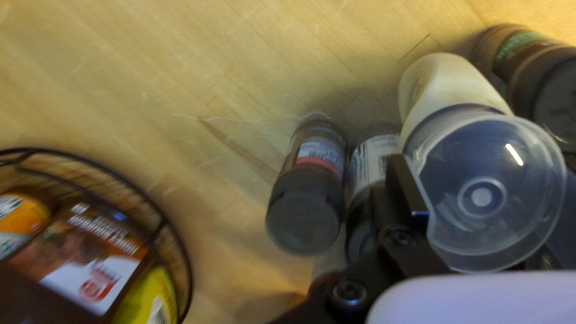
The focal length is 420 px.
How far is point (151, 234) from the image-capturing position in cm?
34.9

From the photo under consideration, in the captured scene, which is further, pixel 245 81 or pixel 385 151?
pixel 245 81

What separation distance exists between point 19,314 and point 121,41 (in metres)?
0.19

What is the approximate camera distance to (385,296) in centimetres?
8.0

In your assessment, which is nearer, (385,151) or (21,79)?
(385,151)

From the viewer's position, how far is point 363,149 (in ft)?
0.92

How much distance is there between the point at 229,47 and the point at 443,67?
0.511 ft

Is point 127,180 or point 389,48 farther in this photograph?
point 127,180

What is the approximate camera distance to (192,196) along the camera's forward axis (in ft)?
1.21

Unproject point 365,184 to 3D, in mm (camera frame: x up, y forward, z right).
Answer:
(-12, 238, 44)

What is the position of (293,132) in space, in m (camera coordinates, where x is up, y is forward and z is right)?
(0.023, 0.327, 0.005)

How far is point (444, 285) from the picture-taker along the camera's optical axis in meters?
0.08

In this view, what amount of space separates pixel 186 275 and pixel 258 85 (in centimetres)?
18.6

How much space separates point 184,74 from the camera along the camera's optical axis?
320 mm

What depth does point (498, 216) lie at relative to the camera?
0.522 ft

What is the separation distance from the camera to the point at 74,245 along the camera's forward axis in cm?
30.3

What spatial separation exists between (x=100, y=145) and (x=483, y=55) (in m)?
0.30

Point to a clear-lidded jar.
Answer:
[485, 190]
